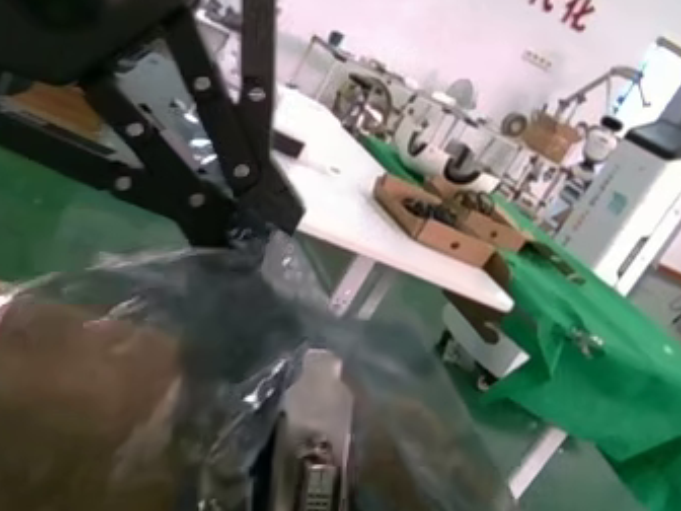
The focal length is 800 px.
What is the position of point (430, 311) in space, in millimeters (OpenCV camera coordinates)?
(403, 253, 3767)

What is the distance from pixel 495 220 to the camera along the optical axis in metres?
2.155

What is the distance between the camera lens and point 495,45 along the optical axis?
23.084 ft

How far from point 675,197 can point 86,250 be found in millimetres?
2112

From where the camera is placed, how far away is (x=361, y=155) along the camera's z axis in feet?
7.291

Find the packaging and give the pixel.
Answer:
[191,392]

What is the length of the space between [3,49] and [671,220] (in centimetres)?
316.9

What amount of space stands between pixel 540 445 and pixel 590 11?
6.113 metres

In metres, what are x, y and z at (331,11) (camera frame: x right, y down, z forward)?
(-0.079, -2.008, 6.482)

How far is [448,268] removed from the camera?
160.5 cm

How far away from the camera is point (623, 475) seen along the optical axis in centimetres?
190.9

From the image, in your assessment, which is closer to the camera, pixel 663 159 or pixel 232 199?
pixel 232 199

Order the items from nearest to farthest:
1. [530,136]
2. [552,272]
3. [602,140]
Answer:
[552,272] < [530,136] < [602,140]

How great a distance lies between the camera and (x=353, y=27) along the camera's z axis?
21.623 feet

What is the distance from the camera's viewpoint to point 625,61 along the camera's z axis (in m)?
7.438

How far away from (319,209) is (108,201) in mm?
1641

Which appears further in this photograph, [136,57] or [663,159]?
[663,159]

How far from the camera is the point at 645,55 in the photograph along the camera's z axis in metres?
7.489
